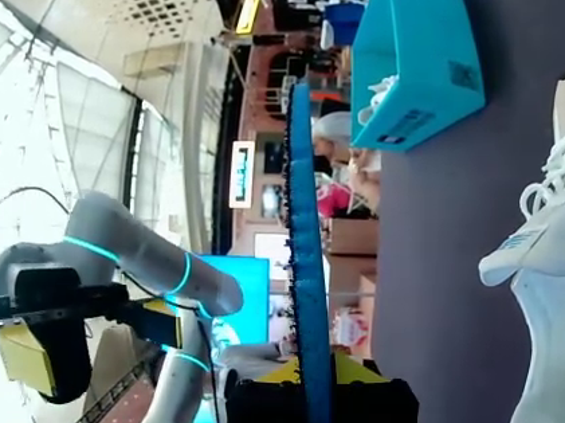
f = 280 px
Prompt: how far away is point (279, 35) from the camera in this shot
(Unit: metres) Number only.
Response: 5.60

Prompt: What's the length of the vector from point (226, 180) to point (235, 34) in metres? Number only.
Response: 3.61

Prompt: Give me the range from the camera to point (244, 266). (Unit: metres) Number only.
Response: 1.55

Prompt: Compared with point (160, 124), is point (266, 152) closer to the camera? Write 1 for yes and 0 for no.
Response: 0

